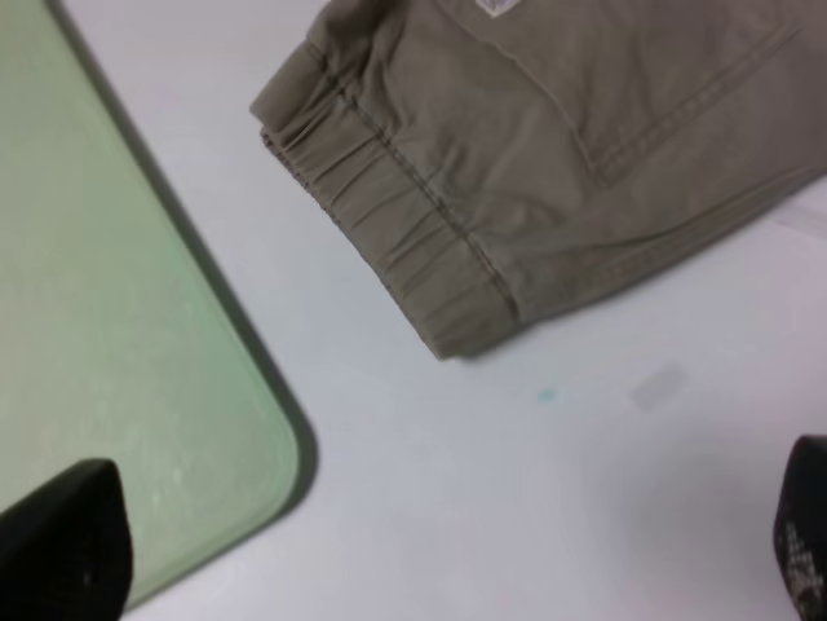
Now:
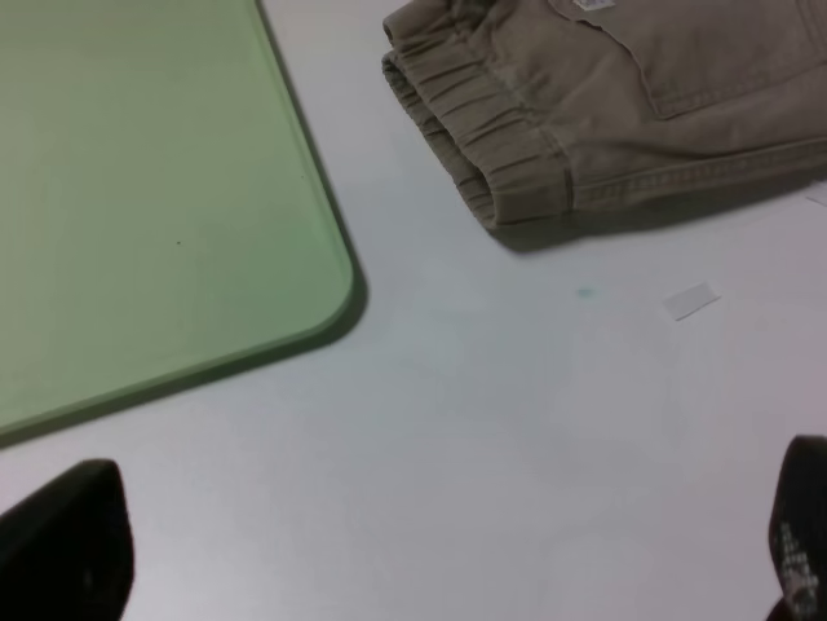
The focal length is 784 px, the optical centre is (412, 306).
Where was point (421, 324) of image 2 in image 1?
[382, 476]
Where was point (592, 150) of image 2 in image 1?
[532, 264]
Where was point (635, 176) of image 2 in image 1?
[584, 276]
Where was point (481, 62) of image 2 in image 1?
[380, 134]
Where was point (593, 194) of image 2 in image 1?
[541, 308]
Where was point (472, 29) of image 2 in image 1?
[359, 78]
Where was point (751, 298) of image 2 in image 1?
[724, 376]
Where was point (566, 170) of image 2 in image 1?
[507, 297]
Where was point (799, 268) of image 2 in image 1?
[773, 326]
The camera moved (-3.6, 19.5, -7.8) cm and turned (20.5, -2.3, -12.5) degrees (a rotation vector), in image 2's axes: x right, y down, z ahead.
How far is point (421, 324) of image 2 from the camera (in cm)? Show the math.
Match in image 1: (382, 476)
Lens distortion: small
Corrected for the turn = (382, 476) rotated by (-20.5, 2.3, 12.5) degrees = (336, 797)
Parallax in y = 797 − 324 = 473 px
Pixels from centre = 797 − 306 = 491 px
Depth = (focal length × move down − pixels from centre × move ahead) / parallax = (784 × 19.5 − 491 × (-7.8)) / 473 = (15288 − (-3829.8)) / 473 = 19117.8 / 473 = 40.4 cm
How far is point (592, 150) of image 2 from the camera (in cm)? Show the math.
Match in image 1: (532, 264)
Lens distortion: small
Corrected for the turn = (532, 264) rotated by (-20.5, 2.3, 12.5) degrees = (546, 584)
Parallax in y = 584 − 150 = 434 px
Pixels from centre = 584 − 306 = 278 px
Depth = (focal length × move down − pixels from centre × move ahead) / parallax = (784 × 19.5 − 278 × (-7.8)) / 434 = (15288 − (-2168.4)) / 434 = 17456.4 / 434 = 40.2 cm
